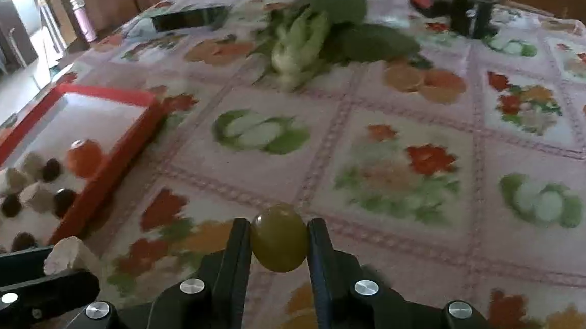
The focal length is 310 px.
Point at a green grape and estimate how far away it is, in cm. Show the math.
Pixel: (280, 238)
Edge pixels: (278, 204), (281, 272)
Size in pixels = √((281 - 278)² + (272 - 204)²) = 68 px
Actual size ≈ 2.6 cm
Distance = focal length × actual size / size in pixels = 310 × 2.6 / 68 = 11.9 cm
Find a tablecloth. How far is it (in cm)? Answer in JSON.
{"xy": [405, 124], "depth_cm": 23.9}
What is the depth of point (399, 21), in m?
0.369
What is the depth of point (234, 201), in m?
0.211
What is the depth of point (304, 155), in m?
0.230
